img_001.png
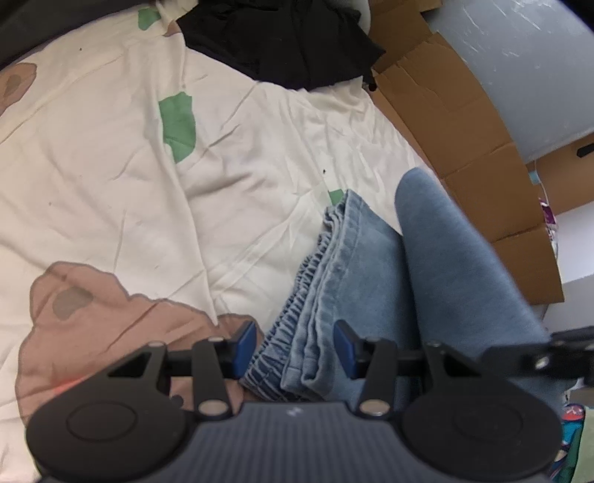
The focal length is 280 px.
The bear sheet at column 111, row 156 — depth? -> 6.6 in
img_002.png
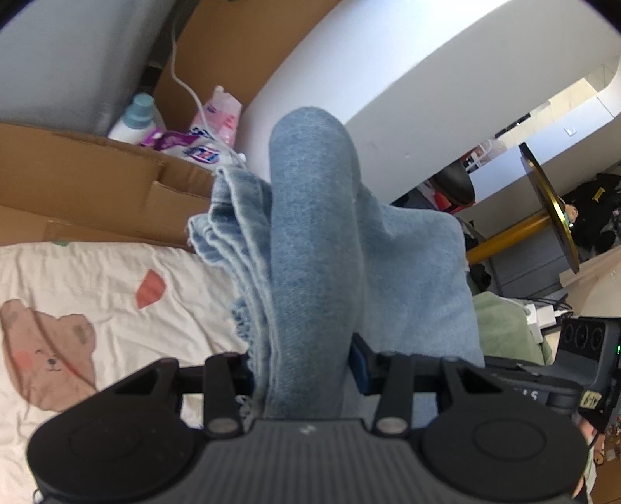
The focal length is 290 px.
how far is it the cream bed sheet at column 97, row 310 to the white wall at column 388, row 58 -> 23.9 in
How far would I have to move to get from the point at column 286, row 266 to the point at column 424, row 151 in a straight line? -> 16.3 in
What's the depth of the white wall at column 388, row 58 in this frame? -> 12.5 in
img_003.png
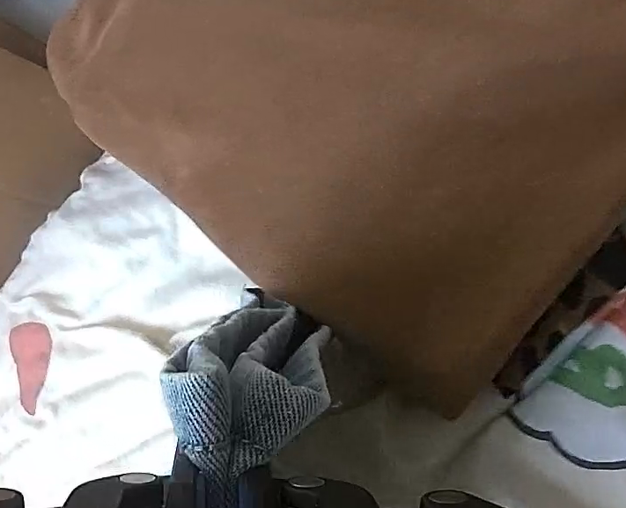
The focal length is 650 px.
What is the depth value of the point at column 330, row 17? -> 11.2 in
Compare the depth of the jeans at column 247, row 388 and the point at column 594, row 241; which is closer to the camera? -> the jeans at column 247, row 388
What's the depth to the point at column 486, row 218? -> 10.3 in
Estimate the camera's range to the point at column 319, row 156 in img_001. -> 11.7 in
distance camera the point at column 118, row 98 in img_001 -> 7.0 in
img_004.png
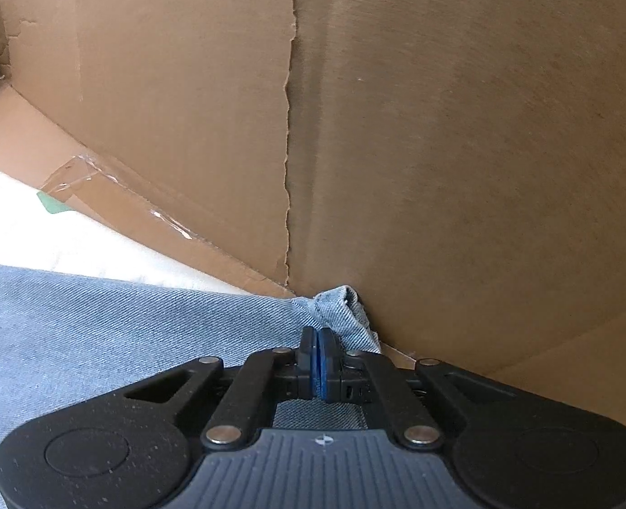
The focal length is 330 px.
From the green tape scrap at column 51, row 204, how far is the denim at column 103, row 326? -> 5.0 in
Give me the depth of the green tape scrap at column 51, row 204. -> 7.2 in
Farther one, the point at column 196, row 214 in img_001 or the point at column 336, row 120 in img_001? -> the point at column 336, row 120 in img_001
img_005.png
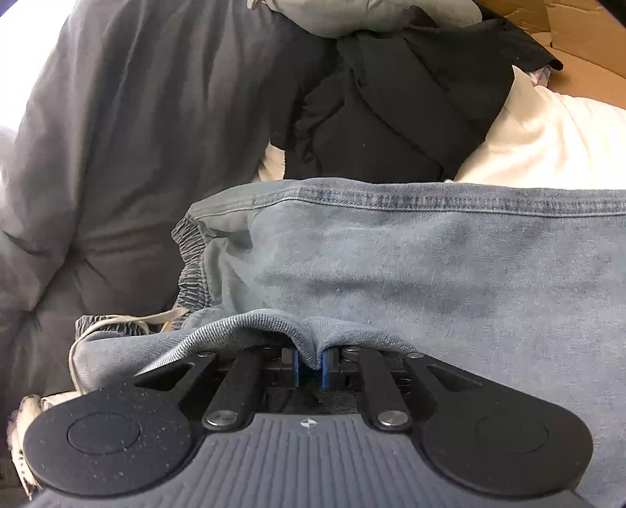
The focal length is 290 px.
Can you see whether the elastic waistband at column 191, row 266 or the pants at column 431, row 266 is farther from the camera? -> the elastic waistband
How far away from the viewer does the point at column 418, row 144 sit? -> 8.4 in
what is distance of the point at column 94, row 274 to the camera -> 13.6 in
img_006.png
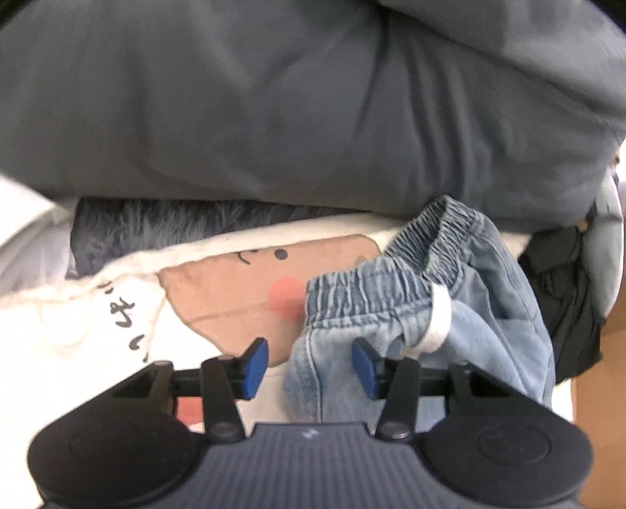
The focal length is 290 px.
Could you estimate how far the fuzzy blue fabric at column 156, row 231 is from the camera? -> 8.3 in
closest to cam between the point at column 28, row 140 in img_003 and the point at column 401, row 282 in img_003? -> the point at column 401, row 282 in img_003
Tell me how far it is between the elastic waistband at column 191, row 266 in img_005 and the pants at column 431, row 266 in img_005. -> 11.0 in
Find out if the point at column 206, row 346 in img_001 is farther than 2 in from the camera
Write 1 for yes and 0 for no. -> 1
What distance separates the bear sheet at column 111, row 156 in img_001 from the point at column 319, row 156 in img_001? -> 8.6 in
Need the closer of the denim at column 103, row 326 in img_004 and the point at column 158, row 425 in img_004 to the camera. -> the point at column 158, row 425 in img_004
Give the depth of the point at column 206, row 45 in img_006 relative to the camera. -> 4.0 in
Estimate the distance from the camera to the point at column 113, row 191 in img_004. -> 7.8 in
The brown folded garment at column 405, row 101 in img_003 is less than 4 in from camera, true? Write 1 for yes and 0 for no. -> 0
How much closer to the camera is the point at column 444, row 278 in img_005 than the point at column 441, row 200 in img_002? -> 24.0 in
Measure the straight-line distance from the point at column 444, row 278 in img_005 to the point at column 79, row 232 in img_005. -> 17.7 in
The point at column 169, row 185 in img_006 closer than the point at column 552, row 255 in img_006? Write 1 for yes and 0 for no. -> 1
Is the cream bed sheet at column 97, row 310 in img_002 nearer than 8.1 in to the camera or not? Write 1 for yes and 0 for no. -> 0
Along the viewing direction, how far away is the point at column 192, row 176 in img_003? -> 11.7 in
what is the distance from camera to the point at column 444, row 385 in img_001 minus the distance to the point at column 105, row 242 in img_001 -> -3.9 in
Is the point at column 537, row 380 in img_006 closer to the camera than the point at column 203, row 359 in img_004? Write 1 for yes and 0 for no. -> 0
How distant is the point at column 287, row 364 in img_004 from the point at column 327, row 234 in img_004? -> 1.8 in
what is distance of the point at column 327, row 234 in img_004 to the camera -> 4.6 in
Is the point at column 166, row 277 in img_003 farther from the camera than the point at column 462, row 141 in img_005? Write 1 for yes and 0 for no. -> 1
